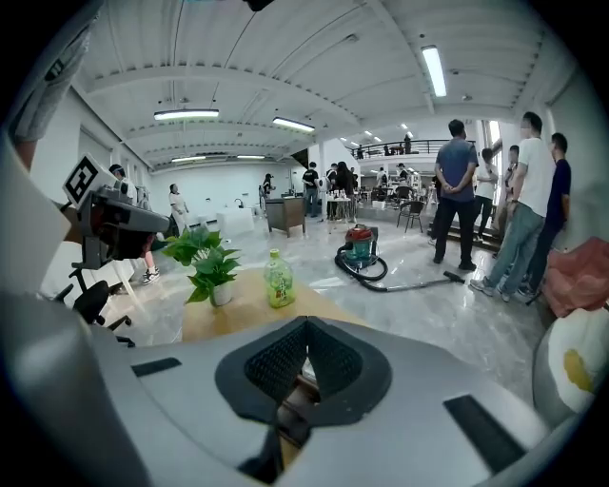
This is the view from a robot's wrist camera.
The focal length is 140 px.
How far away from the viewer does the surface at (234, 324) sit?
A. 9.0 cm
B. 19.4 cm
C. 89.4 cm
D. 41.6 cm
D
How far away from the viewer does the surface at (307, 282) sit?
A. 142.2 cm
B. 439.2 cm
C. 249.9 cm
A
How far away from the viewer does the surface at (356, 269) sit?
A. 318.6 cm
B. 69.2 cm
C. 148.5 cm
C
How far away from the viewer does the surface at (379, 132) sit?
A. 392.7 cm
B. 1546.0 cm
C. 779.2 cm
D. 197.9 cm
A
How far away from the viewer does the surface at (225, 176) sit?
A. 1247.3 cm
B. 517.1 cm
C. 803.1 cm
B
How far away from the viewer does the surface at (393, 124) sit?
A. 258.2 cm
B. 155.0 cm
A
